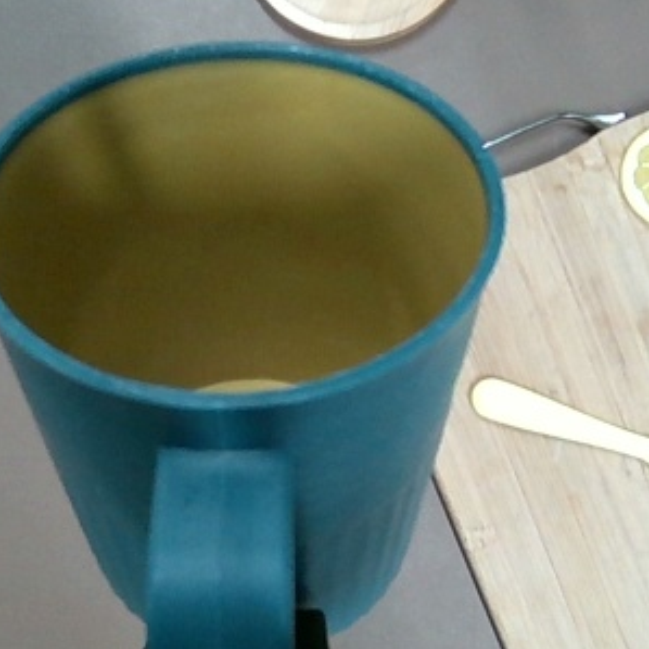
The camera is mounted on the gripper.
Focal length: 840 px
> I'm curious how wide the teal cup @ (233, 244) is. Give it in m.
0.068 m
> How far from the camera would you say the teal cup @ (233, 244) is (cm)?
17.0 cm
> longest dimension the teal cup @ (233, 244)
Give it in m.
0.103 m
